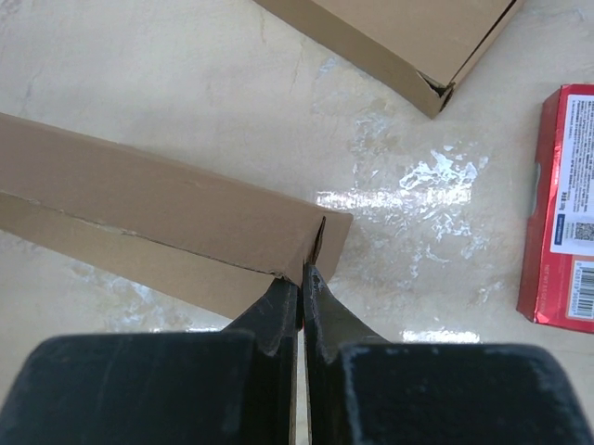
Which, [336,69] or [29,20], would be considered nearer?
[336,69]

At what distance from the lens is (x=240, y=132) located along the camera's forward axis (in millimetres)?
366

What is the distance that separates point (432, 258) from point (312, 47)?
0.23 meters

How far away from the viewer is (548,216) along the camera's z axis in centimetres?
27.7

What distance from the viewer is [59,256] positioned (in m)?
0.40

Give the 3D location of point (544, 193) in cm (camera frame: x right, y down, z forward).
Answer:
(18.9, -2.8, 28.5)

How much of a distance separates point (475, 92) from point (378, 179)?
11.6 centimetres

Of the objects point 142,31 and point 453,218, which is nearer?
point 453,218

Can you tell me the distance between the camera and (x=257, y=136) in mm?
362

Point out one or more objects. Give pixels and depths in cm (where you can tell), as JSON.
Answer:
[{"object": "box", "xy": [167, 209]}, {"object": "red packet", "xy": [561, 204], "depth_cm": 27.4}]

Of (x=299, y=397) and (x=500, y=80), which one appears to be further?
(x=500, y=80)

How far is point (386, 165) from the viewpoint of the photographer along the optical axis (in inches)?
13.37

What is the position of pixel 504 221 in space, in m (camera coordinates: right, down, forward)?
(0.177, -0.006, 0.321)

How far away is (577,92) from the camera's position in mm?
271

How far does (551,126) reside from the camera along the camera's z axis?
0.28 meters

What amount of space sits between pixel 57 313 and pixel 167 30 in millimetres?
333

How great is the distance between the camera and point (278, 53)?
359 millimetres
